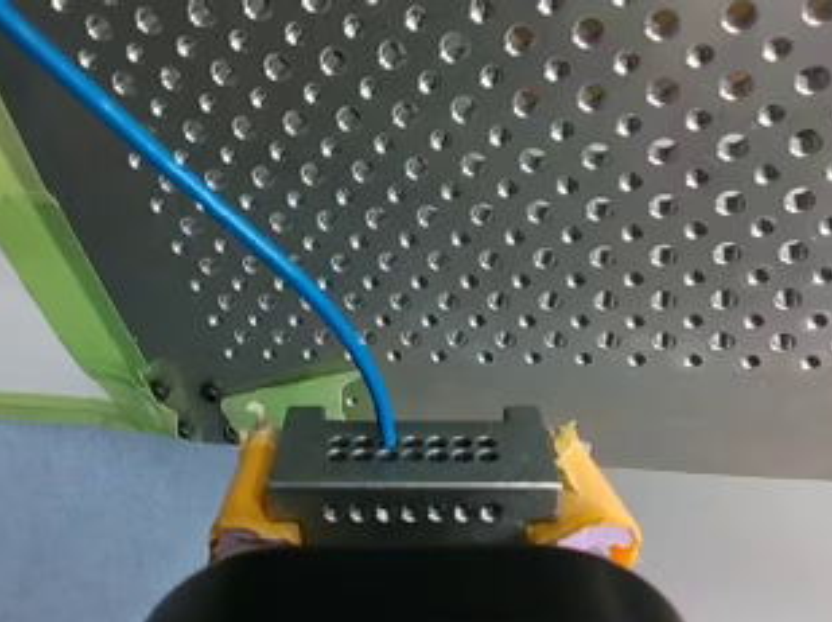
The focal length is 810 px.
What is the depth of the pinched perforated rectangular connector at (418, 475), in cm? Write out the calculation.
True span ~ 4.4 cm
Edges: (270, 475), (558, 475)
Span in pixels = 558 - 270 = 288 px
Depth = focal length * true span / span in pixels = 810 * 4.4 / 288 = 12.4 cm
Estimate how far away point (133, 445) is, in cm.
47.3
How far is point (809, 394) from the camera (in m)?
0.309
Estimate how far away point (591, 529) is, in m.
0.121
